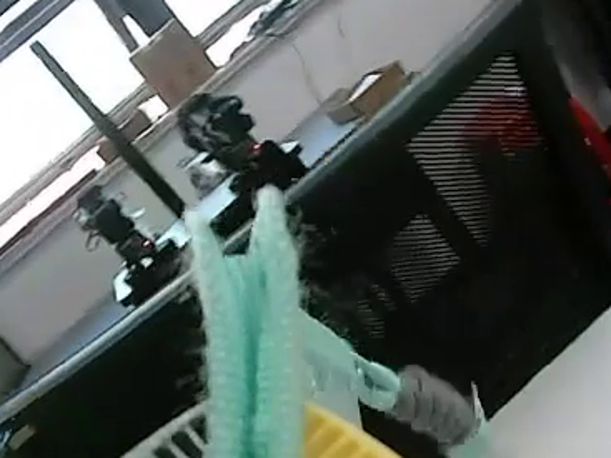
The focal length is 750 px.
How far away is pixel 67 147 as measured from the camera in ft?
5.830

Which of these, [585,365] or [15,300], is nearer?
[585,365]

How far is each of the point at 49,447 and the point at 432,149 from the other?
32.2 centimetres

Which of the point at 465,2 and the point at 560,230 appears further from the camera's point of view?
the point at 465,2

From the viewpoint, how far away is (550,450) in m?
0.426

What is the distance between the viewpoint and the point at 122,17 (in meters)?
1.787

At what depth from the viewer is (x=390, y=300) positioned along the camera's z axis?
549mm

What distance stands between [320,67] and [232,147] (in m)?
0.903

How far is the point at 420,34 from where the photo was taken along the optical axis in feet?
6.660

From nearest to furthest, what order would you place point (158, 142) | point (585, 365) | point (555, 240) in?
point (585, 365)
point (555, 240)
point (158, 142)

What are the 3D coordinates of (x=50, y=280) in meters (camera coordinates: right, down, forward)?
(-0.618, 0.126, 1.822)

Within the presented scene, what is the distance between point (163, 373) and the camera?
1.549 feet

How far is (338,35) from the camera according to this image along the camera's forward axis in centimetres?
198.1

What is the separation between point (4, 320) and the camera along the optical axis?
1800mm

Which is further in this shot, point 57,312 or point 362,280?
point 57,312

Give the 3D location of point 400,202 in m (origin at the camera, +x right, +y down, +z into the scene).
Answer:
(0.066, -0.018, 0.522)

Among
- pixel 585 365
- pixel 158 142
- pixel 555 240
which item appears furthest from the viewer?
pixel 158 142

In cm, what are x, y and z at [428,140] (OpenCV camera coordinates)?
(8.4, -6.0, 51.6)

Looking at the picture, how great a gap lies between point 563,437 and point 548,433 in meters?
0.013

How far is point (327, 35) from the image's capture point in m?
1.975

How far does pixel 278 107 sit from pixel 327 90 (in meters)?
0.134

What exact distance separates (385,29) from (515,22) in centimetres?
153.6

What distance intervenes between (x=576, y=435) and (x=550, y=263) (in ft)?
0.716
